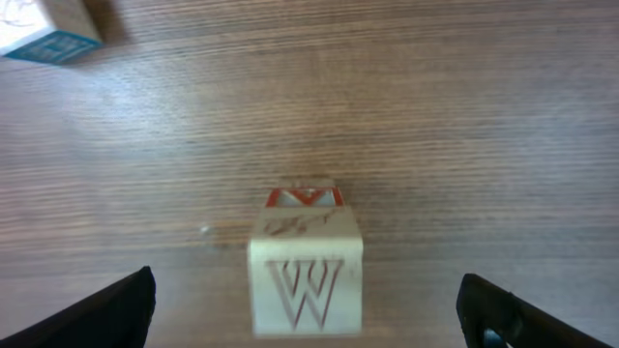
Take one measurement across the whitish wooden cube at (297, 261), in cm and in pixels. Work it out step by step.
Physical size ≈ 3.0 cm
Opposite edges: (249, 261), (361, 261)
Size in pixels = 361 − 249 = 112 px
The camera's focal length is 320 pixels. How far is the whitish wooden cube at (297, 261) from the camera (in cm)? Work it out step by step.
Depth = focal length × physical size ÷ size in pixels = 320 × 3.0 ÷ 112 = 8.6 cm
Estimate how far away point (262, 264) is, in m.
0.084
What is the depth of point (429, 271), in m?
0.183
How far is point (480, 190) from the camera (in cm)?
17.2
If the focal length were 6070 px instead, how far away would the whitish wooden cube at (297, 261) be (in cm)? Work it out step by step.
Depth = focal length × physical size ÷ size in pixels = 6070 × 3.0 ÷ 112 = 162.6 cm
